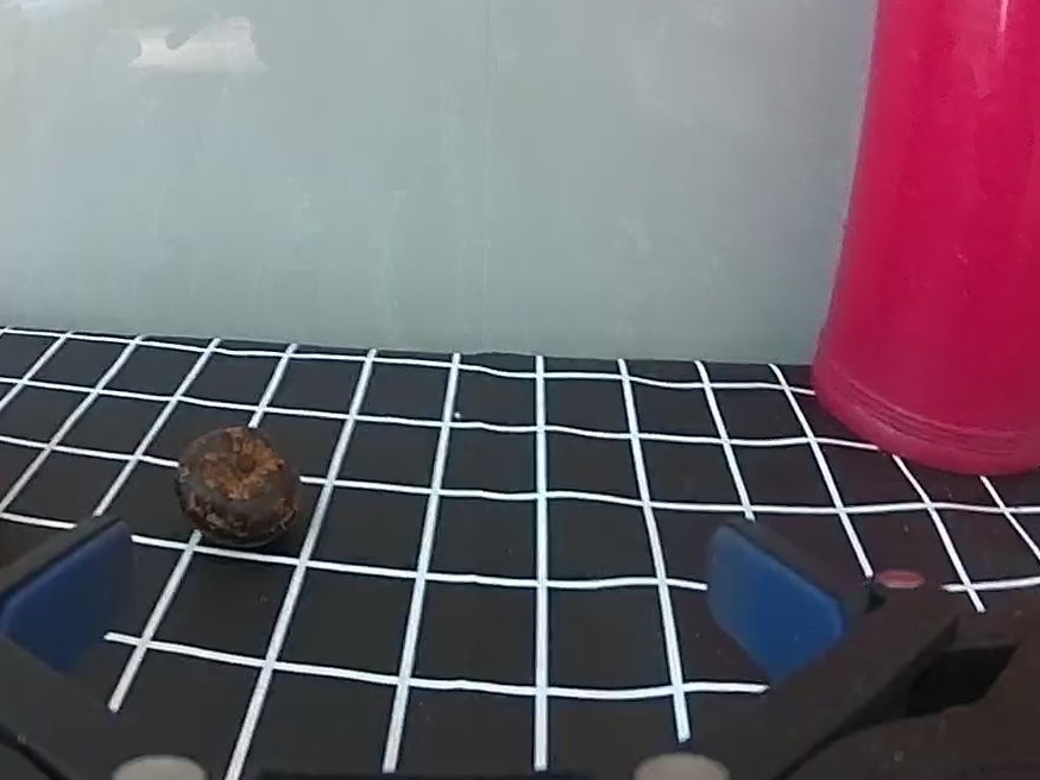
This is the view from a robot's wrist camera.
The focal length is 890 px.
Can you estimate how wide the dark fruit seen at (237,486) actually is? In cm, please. The dark fruit seen at (237,486) is roughly 4.1 cm across.
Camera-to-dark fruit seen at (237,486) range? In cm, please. From the look of it, the dark fruit seen at (237,486) is 28.0 cm from the camera.
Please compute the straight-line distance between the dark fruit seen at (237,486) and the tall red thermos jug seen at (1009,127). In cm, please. The distance of the dark fruit seen at (237,486) from the tall red thermos jug seen at (1009,127) is about 31.6 cm.
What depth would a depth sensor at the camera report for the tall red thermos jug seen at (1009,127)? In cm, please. The tall red thermos jug seen at (1009,127) has a depth from the camera of 28.4 cm.
